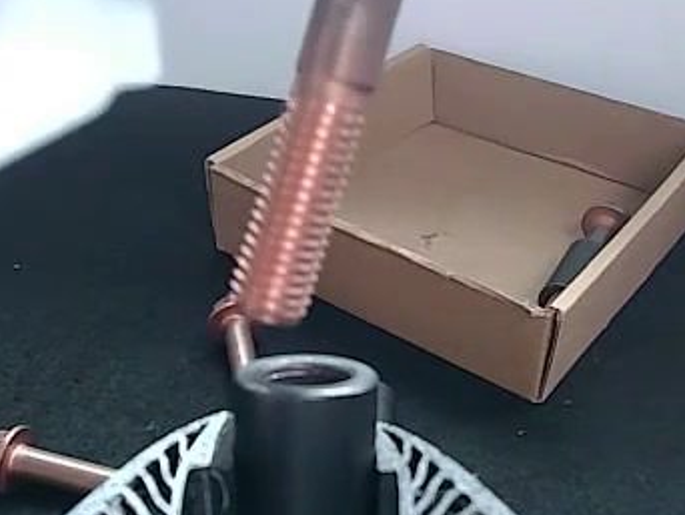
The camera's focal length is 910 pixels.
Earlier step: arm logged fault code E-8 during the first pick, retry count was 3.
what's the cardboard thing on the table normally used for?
holding or storing items

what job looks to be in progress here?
A threaded copper-coloured bolt is being lined up with the hole in a dark cylindrical sleeve.

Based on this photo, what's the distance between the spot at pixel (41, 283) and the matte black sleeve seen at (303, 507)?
From the spot at pixel (41, 283) to the matte black sleeve seen at (303, 507) it is 269 mm.

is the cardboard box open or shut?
The cardboard box is open at the top.

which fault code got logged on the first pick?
The fault code logged was E-8.

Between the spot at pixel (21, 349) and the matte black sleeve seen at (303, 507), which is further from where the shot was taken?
Comparing the matte black sleeve seen at (303, 507) with the spot at pixel (21, 349), the object at greater depth is the spot at pixel (21, 349).

